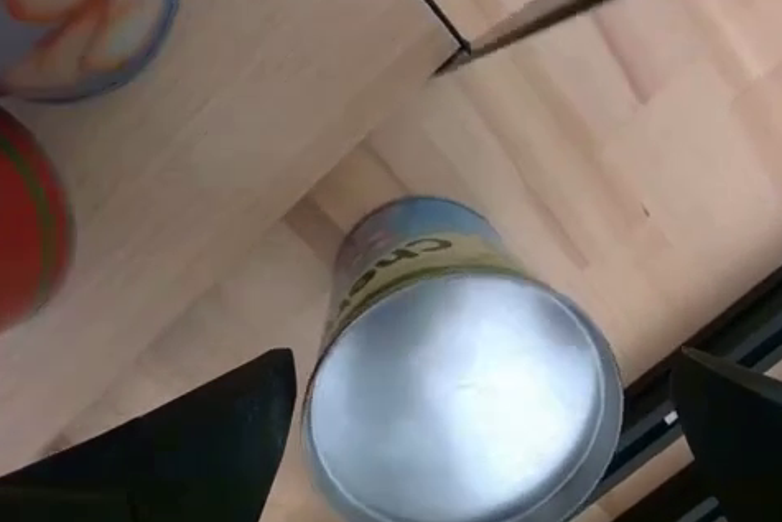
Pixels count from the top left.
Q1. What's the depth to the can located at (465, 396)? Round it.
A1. 11 cm.

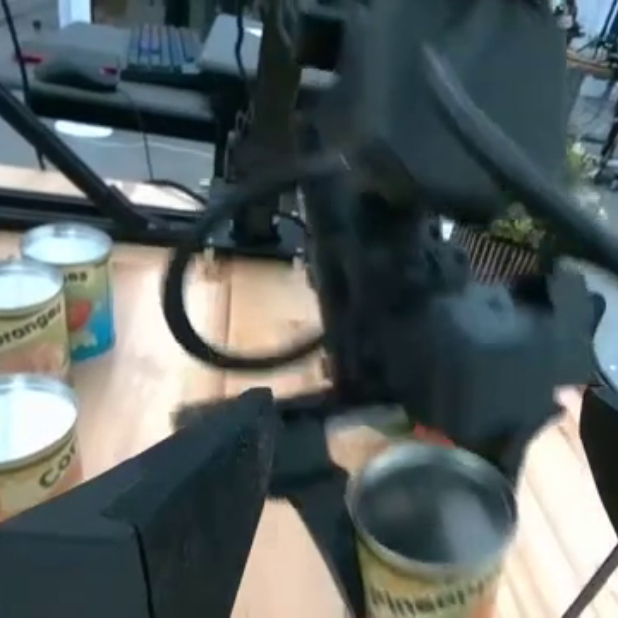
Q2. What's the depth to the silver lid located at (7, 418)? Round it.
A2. 30 cm.

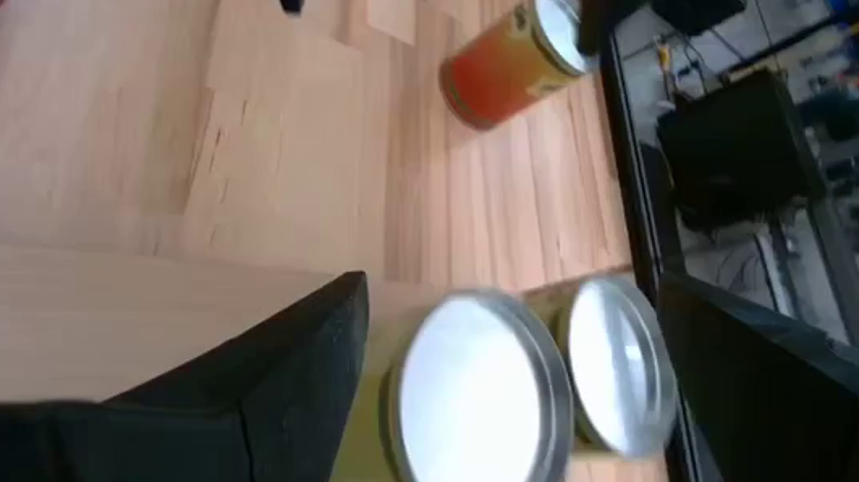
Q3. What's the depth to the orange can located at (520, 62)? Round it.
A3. 35 cm.

